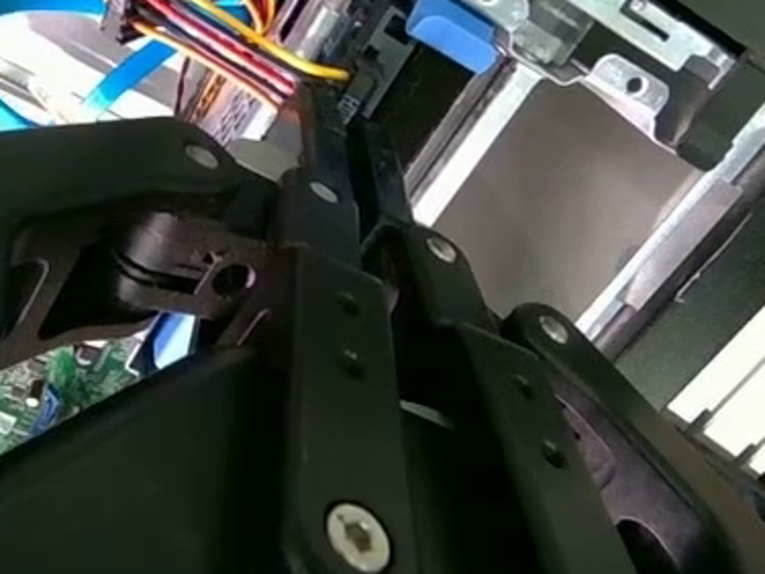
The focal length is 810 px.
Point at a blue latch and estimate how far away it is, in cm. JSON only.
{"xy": [449, 23], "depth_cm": 14.4}
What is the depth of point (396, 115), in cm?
16.2
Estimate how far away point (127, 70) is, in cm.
24.6
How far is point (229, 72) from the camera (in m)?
0.167
